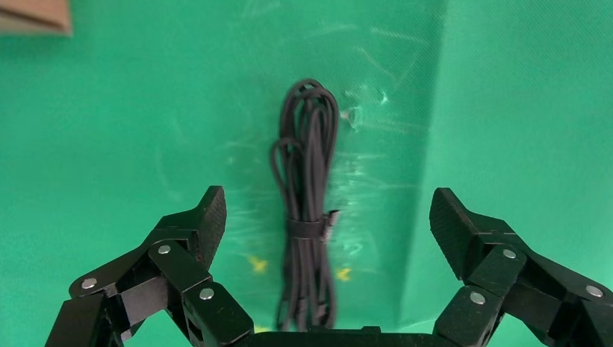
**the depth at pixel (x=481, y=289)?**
About 0.086 metres.

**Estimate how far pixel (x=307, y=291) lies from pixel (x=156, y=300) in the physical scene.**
About 0.176 metres.

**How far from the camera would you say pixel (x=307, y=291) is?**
About 0.264 metres.

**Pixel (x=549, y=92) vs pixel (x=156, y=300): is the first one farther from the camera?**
Yes.

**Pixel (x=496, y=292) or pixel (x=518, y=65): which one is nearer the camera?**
Pixel (x=496, y=292).

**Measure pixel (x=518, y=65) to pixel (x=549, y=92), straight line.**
About 0.032 metres.

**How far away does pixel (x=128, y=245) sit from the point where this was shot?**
About 0.282 metres.

